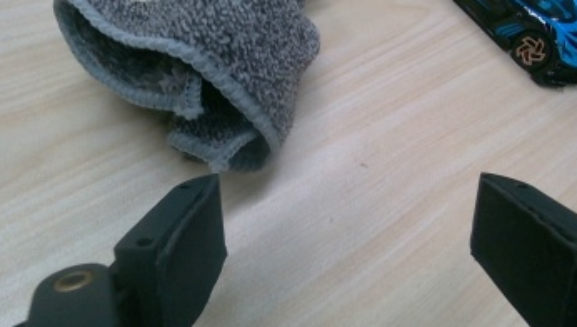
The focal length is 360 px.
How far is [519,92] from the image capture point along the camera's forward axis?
0.669 ft

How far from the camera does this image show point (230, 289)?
0.130 m

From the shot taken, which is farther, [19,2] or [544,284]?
[19,2]

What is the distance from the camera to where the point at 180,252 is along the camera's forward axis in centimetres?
7.2

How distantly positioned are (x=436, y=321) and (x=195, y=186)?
10.9 cm

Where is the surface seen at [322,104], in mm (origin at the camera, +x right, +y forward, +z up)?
(17, 175, 28)

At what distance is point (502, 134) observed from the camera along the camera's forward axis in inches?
7.35

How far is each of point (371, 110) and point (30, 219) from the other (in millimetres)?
146

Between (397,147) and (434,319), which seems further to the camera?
(397,147)

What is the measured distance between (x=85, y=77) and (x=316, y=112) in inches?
3.95

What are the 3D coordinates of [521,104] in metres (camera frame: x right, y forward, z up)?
(0.134, 0.200, 0.034)

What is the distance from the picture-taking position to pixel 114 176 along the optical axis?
0.142m

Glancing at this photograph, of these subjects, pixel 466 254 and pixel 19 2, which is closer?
pixel 466 254

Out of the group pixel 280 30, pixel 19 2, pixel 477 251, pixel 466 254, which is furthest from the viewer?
pixel 19 2

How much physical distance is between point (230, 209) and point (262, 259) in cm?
2.3

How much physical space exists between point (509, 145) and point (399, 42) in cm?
8.3

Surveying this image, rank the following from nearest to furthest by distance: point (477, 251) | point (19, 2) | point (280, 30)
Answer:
point (477, 251) → point (280, 30) → point (19, 2)

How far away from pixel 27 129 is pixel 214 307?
0.099 meters

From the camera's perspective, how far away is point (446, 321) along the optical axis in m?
0.137

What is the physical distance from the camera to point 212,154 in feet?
0.407

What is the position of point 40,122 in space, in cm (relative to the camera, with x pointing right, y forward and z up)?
(-9.6, 14.7, 1.6)

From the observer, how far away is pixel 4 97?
0.150m

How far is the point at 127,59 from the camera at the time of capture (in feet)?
0.458
